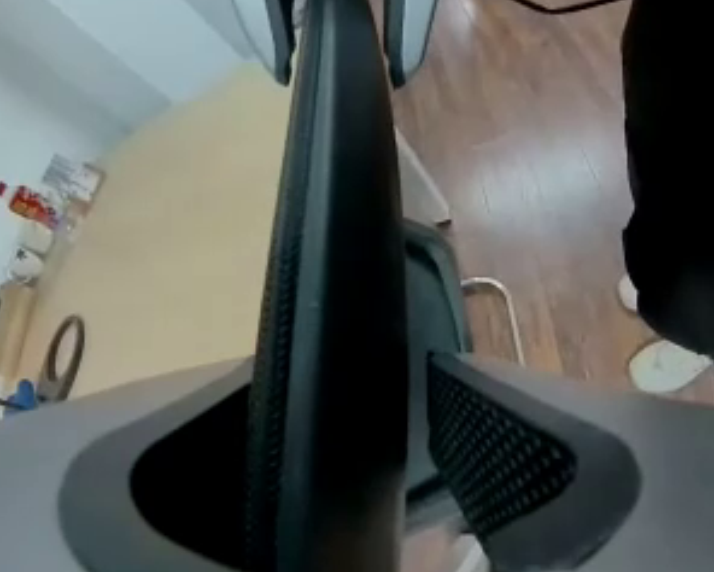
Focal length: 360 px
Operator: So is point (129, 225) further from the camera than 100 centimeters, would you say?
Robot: no
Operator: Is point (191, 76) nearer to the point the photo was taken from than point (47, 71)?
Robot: no
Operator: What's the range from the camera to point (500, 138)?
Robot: 112.4 centimeters
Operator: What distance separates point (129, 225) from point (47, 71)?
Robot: 91.9 centimeters
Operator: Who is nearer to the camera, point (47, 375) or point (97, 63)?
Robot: point (47, 375)
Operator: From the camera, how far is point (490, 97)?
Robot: 117.4 centimeters
